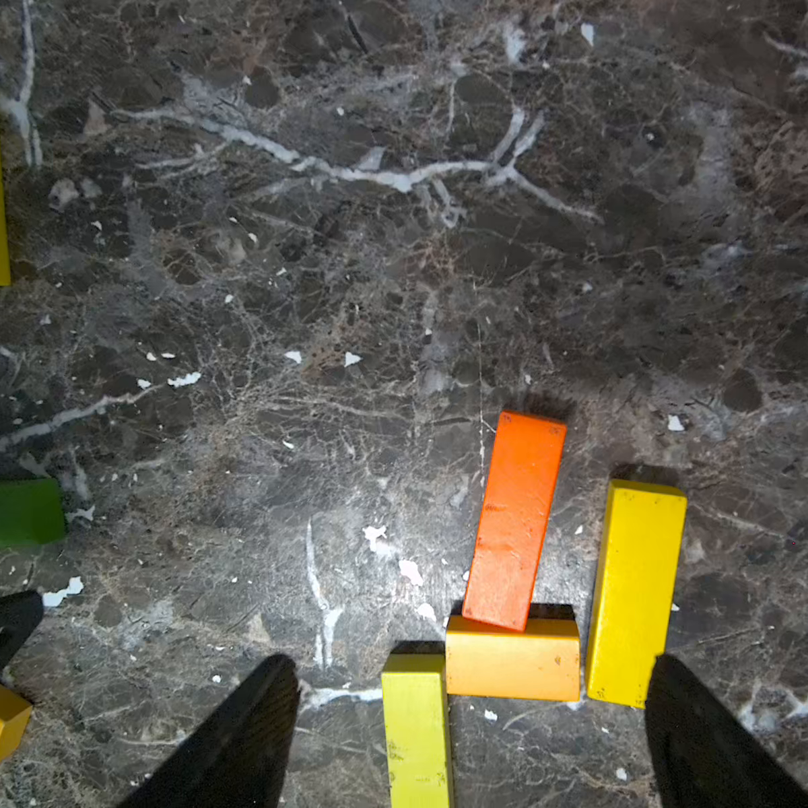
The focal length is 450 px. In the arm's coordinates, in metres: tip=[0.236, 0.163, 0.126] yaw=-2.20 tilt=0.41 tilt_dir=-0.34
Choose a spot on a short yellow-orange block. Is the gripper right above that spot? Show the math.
Short yellow-orange block: pixel (513, 664)
Where the gripper would land: (499, 519)
Gap right in the picture ≈ 0.007 m
Gap up in the picture ≈ -0.062 m
Picture right, in the arm's axes = (cos(yaw), sin(yaw)) = (cos(-2.20), sin(-2.20)) = (-0.589, -0.808)
Picture up, in the arm's axes = (-sin(yaw), cos(yaw)) = (0.808, -0.589)
Move = gap right × picture right + gap up × picture up = 0.007 × (-0.589, -0.808) + (-0.062) × (0.808, -0.589) = (-0.054, 0.031) m
Goal = tip + move = (0.236, 0.163) + (-0.054, 0.031) = (0.182, 0.194) m
Length of the move = √((-0.054)² + 0.031²) = 0.062 m
Lined up (within 0.02 m)? 0.062 ≥ 0.02, so no
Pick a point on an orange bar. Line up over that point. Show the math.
Orange bar: pixel (516, 522)
Where the gripper would land: (499, 519)
Gap right in the picture ≈ 0.008 m
Gap up in the picture ≈ -0.001 m
Picture right, in the arm's axes = (cos(yaw), sin(yaw)) = (cos(-2.20), sin(-2.20)) = (-0.589, -0.808)
Picture up, in the arm's axes = (-sin(yaw), cos(yaw)) = (0.808, -0.589)
Move = gap right × picture right + gap up × picture up = 0.008 × (-0.589, -0.808) + (-0.001) × (0.808, -0.589) = (-0.006, -0.006) m
Goal = tip + move = (0.236, 0.163) + (-0.006, -0.006) = (0.230, 0.157) m
Length of the move = √((-0.006)² + (-0.006)²) = 0.008 m
Lined up before the move (within 0.02 m)? 0.008 < 0.02, so yes
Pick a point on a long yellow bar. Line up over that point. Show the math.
Long yellow bar: pixel (417, 734)
Where the gripper would land: (499, 519)
Gap right in the picture ≈ -0.038 m
Gap up in the picture ≈ -0.098 m
Picture right, in the arm's axes = (cos(yaw), sin(yaw)) = (cos(-2.20), sin(-2.20)) = (-0.589, -0.808)
Picture up, in the arm's axes = (-sin(yaw), cos(yaw)) = (0.808, -0.589)
Move = gap right × picture right + gap up × picture up = -0.038 × (-0.589, -0.808) + (-0.098) × (0.808, -0.589) = (-0.057, 0.088) m
Goal = tip + move = (0.236, 0.163) + (-0.057, 0.088) = (0.179, 0.251) m
Length of the move = √((-0.057)² + 0.088²) = 0.105 m
Lined up before the move (within 0.02 m)? 0.105 ≥ 0.02, so no
